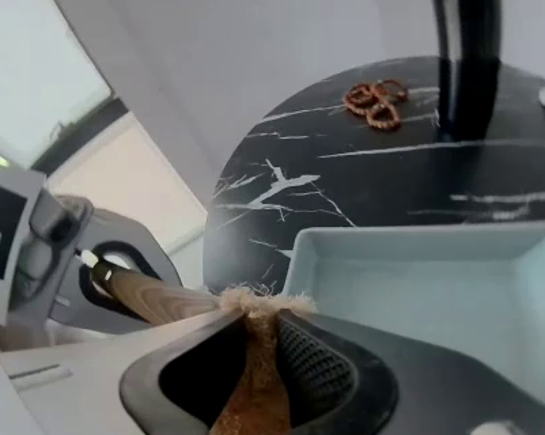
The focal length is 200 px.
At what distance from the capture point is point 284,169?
0.265 metres

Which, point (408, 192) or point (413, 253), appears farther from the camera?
point (408, 192)

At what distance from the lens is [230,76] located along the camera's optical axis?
528 millimetres

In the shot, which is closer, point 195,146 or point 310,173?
point 310,173

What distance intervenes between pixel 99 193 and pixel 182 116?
0.626 metres

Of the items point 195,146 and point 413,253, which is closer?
point 413,253

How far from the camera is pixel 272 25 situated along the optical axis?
49.2 centimetres

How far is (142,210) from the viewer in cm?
92.4

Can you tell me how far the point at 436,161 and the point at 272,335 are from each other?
0.764 feet

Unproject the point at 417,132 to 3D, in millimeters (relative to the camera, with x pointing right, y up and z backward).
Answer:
(188, 107, -224)

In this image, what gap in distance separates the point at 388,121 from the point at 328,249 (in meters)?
0.211

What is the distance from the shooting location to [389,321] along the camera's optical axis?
0.394 ft

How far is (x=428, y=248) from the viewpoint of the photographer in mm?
120

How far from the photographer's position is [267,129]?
36.1 centimetres

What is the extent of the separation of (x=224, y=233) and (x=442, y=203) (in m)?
0.220

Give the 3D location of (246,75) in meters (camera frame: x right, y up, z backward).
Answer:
(-0.075, 0.435, -0.549)

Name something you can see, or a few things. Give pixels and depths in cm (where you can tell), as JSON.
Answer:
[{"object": "pan", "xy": [462, 275]}, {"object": "black marble table", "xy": [272, 186], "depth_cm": 24.9}]

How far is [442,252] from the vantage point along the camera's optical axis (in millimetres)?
118
